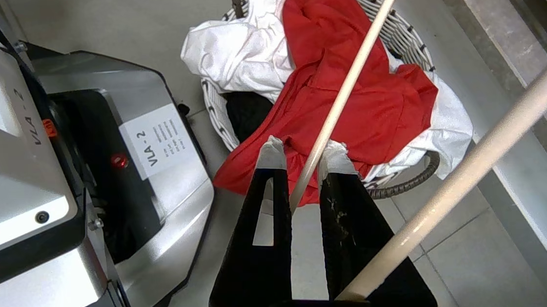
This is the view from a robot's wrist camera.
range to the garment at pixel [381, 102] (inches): 16
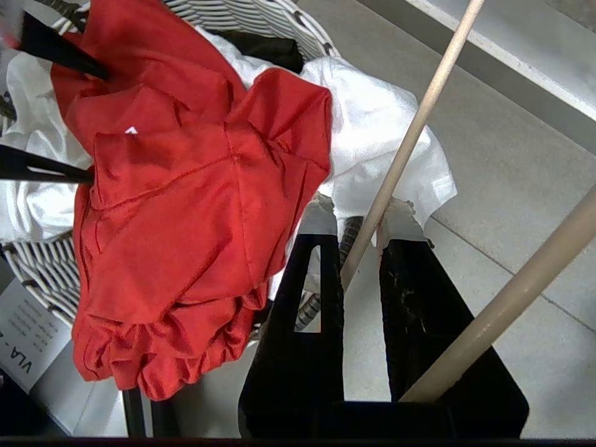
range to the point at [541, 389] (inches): 24
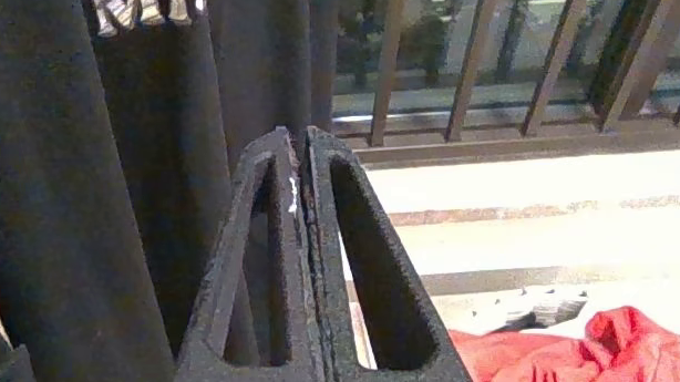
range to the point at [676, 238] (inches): 54
